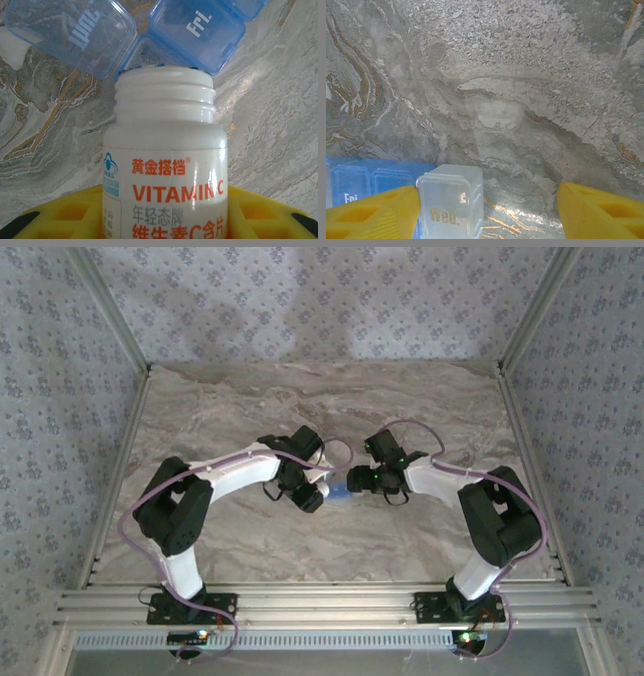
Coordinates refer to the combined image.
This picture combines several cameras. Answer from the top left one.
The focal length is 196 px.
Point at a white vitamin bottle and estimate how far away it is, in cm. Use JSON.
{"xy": [166, 164], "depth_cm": 5.3}
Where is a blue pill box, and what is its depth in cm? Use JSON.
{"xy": [196, 30], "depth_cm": 8.5}
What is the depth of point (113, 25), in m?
0.099
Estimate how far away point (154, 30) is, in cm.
8.2
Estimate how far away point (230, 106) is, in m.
0.120
